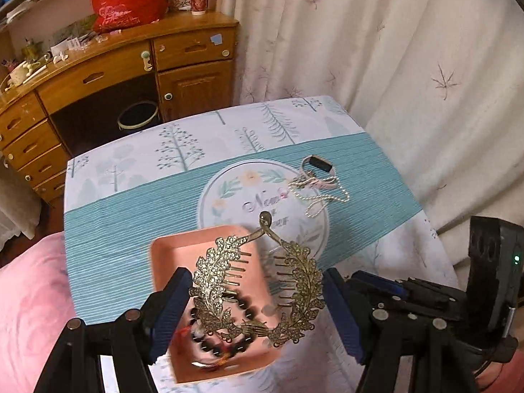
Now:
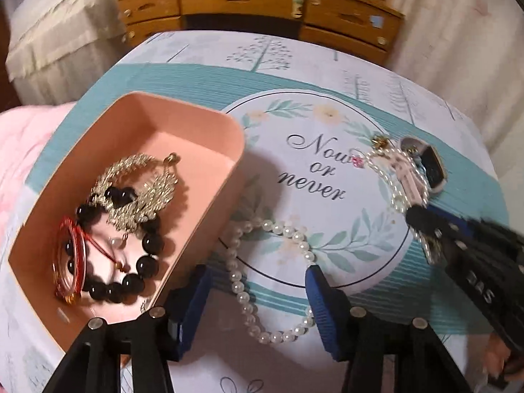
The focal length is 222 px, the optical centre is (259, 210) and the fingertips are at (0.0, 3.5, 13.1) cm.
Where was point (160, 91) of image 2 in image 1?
[140, 221]
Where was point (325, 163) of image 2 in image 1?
[270, 209]
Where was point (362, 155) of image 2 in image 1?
[285, 190]
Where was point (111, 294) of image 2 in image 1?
[243, 347]
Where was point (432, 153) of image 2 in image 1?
[315, 158]
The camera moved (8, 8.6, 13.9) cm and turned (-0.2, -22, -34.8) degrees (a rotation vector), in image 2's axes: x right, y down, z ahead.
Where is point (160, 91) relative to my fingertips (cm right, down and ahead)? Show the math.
Match in image 1: (140, 221)
Lens distortion: too large to triangulate
Estimated depth ≈ 21.8 cm
Right of the camera ≈ -11.8 cm
Down from the camera ≈ -14.2 cm
From the fingertips = (right, down, depth) - fingertips = (-11.8, -14.2, 21.8) - (0.0, 3.5, 13.1) = (-11.8, -17.7, 8.7) cm
Would the fingertips close on that exact spot? no
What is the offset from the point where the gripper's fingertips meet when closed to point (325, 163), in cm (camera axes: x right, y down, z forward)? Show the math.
Match in image 1: (270, 209)
Lens distortion: small
With the camera's turn undone = (270, 209) rotated by (0.2, 22, 34.8) degrees = (355, 242)
Disparity in y = 242 - 163 = 79 px
Pixels from centre = 242 - 210 = 32 px
Depth = (focal length × move down - pixels from centre × move ahead) / disparity = (222 × 8.6 - 32 × 13.9) / 79 = (1909.2 - 444.8) / 79 = 1464.4 / 79 = 18.5 cm
Right of the camera ≈ 5.8 cm
Down from the camera ≈ -4.1 cm
From the fingertips = (right, down, depth) - fingertips = (5.8, -4.1, 18.5) - (0.0, 3.5, 13.1) = (5.8, -7.6, 5.4) cm
Would the fingertips close on that exact spot? no
